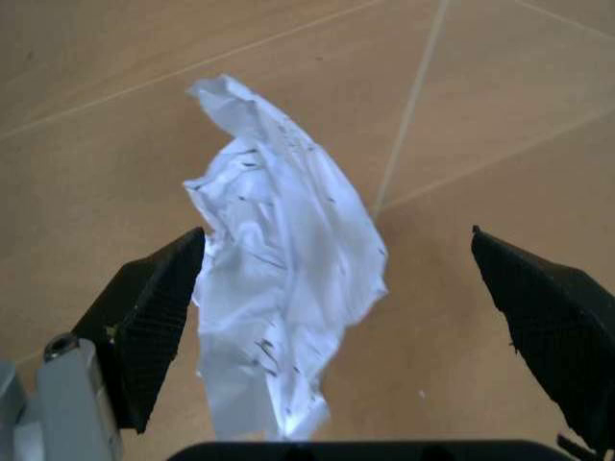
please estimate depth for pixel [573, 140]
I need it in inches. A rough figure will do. 9
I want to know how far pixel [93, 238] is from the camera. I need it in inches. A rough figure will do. 9
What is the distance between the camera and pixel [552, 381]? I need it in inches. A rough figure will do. 3
